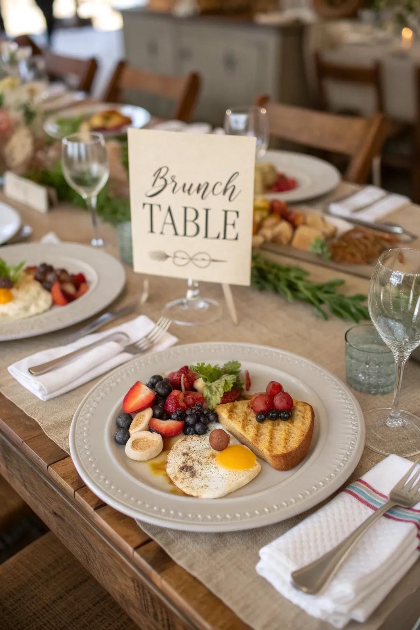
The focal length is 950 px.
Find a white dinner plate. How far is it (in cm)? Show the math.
Pixel: (249, 499)
Edges: (72, 453), (362, 433)
Size in pixels = sqrt((362 - 72)^2 + (453 - 433)^2) = 291 px
True size ≈ 28.6 cm
Distance = focal length * true size / size in pixels = 950 * 28.6 / 291 = 93.4 cm
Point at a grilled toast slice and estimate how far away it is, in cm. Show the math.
Pixel: (270, 433)
Edges: (218, 416), (309, 444)
Size in pixels = sqrt((309 - 218)^2 + (444 - 416)^2) = 95 px
True size ≈ 9.5 cm
Distance = focal length * true size / size in pixels = 950 * 9.5 / 95 = 95.0 cm
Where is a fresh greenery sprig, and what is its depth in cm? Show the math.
Pixel: (307, 289)
Edges: (252, 268), (368, 314)
Size in pixels = sqrt((368 - 252)^2 + (314 - 268)^2) = 125 px
True size ≈ 16.2 cm
Distance = focal length * true size / size in pixels = 950 * 16.2 / 125 = 123.1 cm
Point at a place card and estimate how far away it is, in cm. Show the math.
Pixel: (191, 204)
Edges: (174, 131), (210, 281)
Size in pixels = sqrt((210 - 174)^2 + (281 - 131)^2) = 154 px
True size ≈ 18.6 cm
Distance = focal length * true size / size in pixels = 950 * 18.6 / 154 = 114.7 cm
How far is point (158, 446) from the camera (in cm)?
95.1
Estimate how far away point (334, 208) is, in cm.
148.1
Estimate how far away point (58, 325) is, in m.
1.156
